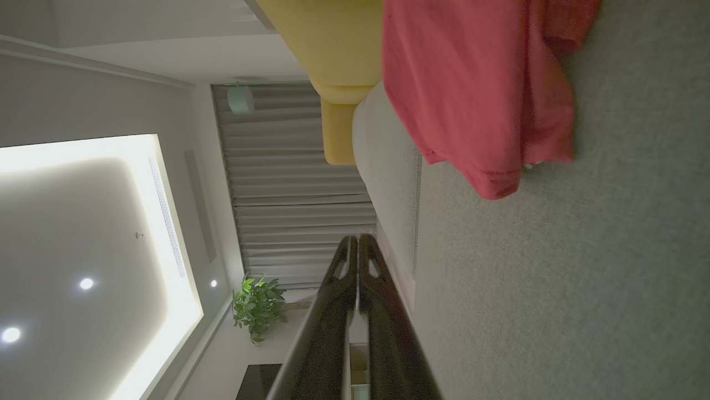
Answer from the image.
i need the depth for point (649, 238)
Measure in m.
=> I'd say 0.10 m.
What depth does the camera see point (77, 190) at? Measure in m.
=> Close to 2.05 m.
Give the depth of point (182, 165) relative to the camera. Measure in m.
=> Point (182, 165) sits about 3.19 m away.
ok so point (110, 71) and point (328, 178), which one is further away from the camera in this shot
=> Point (328, 178) lies farther out.
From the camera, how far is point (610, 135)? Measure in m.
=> Roughly 0.11 m from the viewpoint.
